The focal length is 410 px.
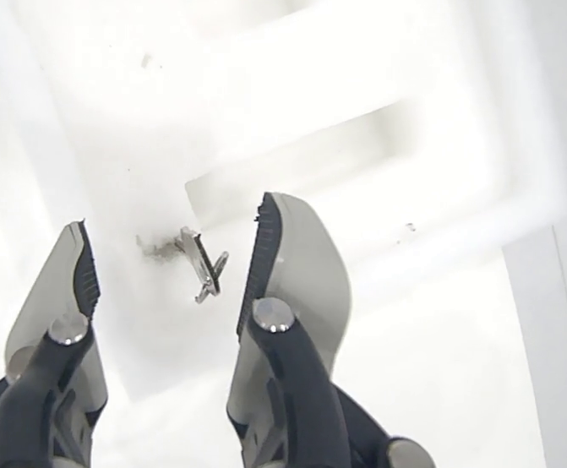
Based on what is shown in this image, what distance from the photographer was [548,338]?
0.273 m

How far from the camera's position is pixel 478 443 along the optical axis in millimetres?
266

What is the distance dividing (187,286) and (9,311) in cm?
8.9

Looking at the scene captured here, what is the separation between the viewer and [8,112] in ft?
0.502

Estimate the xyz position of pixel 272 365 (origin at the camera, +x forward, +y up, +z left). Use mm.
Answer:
(79, -26, 2)

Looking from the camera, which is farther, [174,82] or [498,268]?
[498,268]

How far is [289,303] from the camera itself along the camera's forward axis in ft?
0.321

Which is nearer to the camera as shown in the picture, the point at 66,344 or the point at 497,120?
the point at 66,344

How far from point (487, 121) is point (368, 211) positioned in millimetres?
67

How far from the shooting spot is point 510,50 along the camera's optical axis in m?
0.192

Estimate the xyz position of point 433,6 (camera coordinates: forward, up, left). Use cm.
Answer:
(18.0, 9.5, -6.3)

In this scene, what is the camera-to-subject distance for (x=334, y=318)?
98 mm

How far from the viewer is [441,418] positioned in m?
0.254

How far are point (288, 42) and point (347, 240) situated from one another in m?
0.086

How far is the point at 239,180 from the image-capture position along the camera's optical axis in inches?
6.52

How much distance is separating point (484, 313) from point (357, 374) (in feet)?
0.267

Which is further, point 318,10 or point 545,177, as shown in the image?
point 545,177

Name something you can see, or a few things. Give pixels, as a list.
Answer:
- key (205,265)
